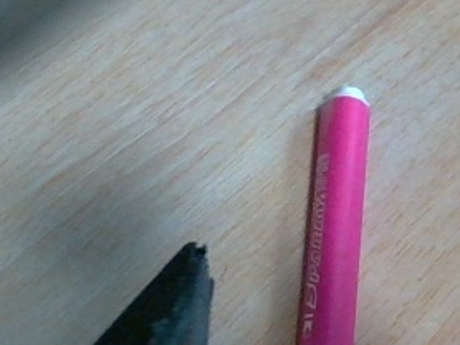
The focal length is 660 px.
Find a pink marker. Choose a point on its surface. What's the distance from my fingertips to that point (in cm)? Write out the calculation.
Where the fingertips would meet: pixel (340, 280), depth ~ 10.2 cm
Pink marker: pixel (333, 264), depth ~ 19.6 cm
Forward = object depth - fingertip depth = 19.6 - 10.2 = 9.4 cm
Right of the fingertips ~ 0.6 cm
Down from the fingertips ~ 1.5 cm
Distance = sqrt(forward**2 + right**2 + down**2) = sqrt(9.4**2 + 0.6**2 + 1.5**2) = 9.5 cm
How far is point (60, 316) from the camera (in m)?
0.196
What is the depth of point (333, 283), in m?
0.194
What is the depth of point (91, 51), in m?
0.235
